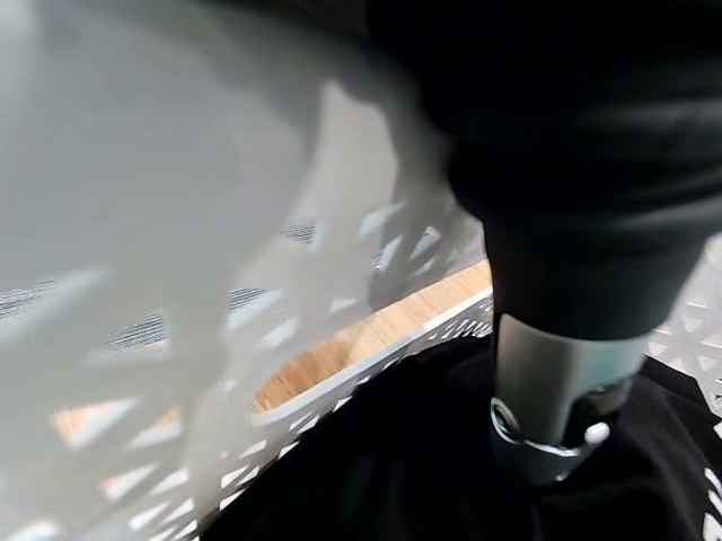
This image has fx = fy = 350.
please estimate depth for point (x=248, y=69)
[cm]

Roughly 5.6 centimetres.

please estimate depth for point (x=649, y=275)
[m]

Roughly 0.067 metres.

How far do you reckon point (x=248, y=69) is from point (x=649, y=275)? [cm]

Roughly 8.1 centimetres.

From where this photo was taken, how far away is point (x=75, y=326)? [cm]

Roughly 6.1 centimetres.

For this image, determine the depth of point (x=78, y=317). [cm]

Roughly 6.0 centimetres.

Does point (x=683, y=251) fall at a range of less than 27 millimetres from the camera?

Nope.

